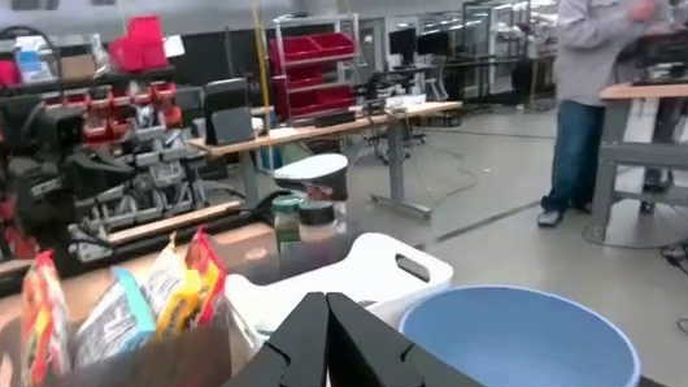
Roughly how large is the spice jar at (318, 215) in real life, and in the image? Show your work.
Physical size ≈ 4.6 cm
Edge pixels: (318, 201), (318, 240)
Size in pixels = 240 - 201 = 39 px
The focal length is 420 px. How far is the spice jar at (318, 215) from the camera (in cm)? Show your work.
Depth = focal length × physical size / size in pixels = 420 × 4.6 / 39 = 49.5 cm
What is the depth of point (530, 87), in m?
5.58
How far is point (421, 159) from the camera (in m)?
4.54
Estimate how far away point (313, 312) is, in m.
0.09
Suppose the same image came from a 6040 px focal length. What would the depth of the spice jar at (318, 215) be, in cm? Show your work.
Depth = focal length × physical size / size in pixels = 6040 × 4.6 / 39 = 712.4 cm
